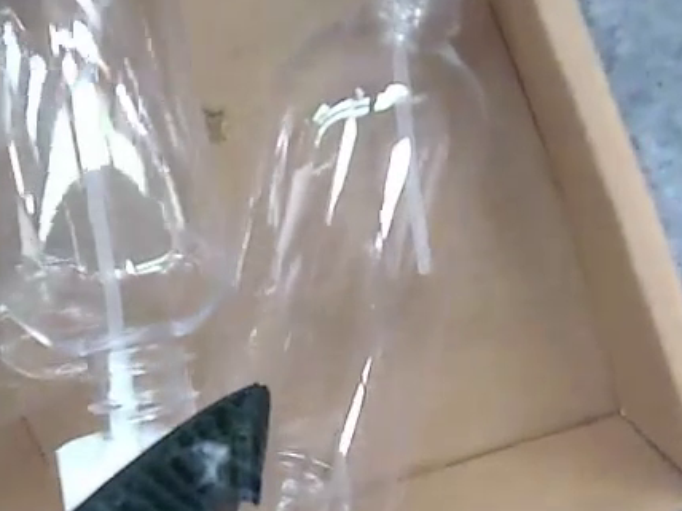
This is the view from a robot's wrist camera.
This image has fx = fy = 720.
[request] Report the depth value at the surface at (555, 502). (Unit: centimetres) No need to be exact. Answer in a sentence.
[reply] From the look of it, the surface at (555, 502) is 13 cm from the camera.
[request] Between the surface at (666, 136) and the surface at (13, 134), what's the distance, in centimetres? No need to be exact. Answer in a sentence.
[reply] The segment joining the surface at (666, 136) and the surface at (13, 134) has a length of 14 cm.
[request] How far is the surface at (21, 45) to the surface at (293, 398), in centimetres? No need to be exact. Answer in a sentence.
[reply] Between the surface at (21, 45) and the surface at (293, 398), the distance is 10 cm.
